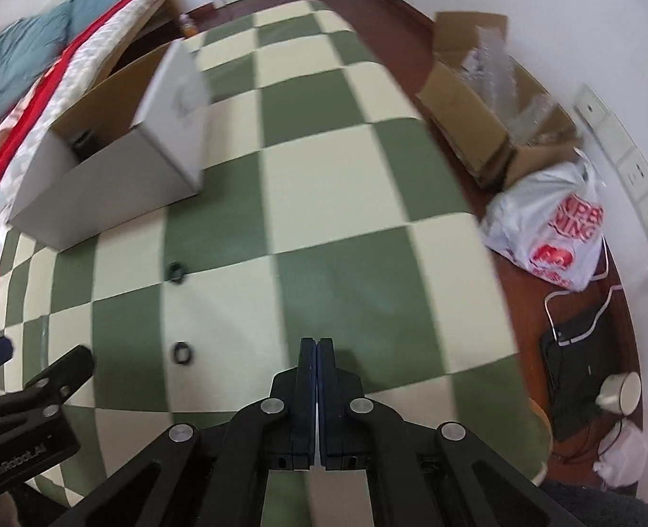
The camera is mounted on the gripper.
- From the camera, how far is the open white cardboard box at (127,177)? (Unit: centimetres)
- 14.9 cm
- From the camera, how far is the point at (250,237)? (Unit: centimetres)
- 16.5 cm
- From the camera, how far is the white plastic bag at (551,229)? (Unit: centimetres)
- 42.1 cm
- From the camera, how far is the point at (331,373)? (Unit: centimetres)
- 9.0 cm
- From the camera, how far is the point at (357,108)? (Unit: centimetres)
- 19.0 cm
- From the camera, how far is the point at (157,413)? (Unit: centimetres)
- 13.7 cm
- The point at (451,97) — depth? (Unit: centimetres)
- 54.7 cm
